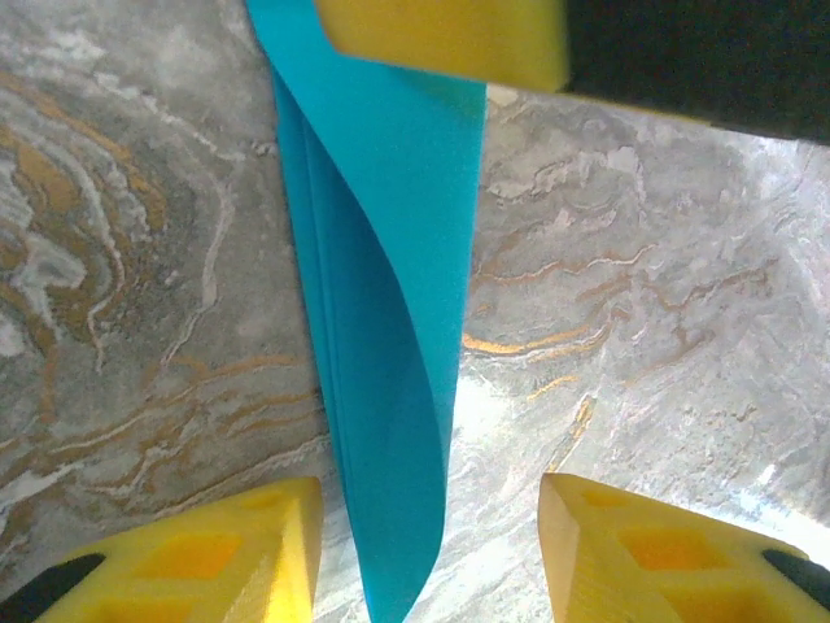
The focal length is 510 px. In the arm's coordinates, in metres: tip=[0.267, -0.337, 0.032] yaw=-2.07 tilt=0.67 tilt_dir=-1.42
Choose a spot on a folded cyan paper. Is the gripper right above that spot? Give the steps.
Folded cyan paper: pixel (389, 325)
Spot straight below the gripper: (396, 481)
Error right in the image ≈ -0.002 m
Error up in the image ≈ 0.032 m
Image right, in the arm's axes = (cos(yaw), sin(yaw)) = (cos(-2.07), sin(-2.07)) = (-0.479, -0.878)
Image up, in the arm's axes = (-sin(yaw), cos(yaw)) = (0.878, -0.479)
Move = error right × image right + error up × image up = -0.002 × (-0.479, -0.878) + 0.032 × (0.878, -0.479) = (0.029, -0.014) m
New position = tip + move = (0.267, -0.337) + (0.029, -0.014) = (0.296, -0.351) m
Distance to move = √(0.029² + (-0.014)²) = 0.032 m
Lined up (within 0.02 m)? 0.032 ≥ 0.02, so no
